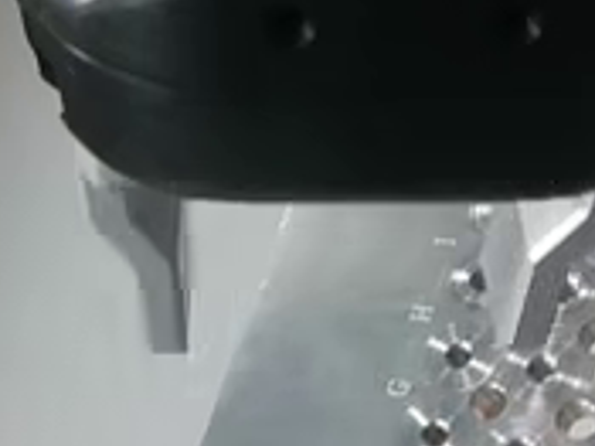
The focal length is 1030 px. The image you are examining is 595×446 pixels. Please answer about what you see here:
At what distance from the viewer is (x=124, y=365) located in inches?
48.35

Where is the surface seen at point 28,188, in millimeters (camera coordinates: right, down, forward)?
(-382, -48, 1465)

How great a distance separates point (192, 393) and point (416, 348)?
0.941 m

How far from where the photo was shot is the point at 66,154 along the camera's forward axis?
4.803 ft

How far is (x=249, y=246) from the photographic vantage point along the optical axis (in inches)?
48.45

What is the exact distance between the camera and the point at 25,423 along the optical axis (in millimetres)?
1256

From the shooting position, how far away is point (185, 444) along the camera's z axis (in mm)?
1134

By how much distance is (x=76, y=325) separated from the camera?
129.6cm

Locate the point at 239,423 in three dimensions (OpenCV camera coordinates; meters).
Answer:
(-0.015, 0.052, 0.263)

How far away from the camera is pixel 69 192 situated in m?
1.424

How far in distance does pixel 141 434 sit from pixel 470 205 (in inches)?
37.94

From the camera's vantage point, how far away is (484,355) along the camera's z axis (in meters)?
0.241

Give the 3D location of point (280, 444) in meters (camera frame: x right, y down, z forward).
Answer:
(-0.004, 0.055, 0.254)

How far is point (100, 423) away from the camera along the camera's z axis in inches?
47.35
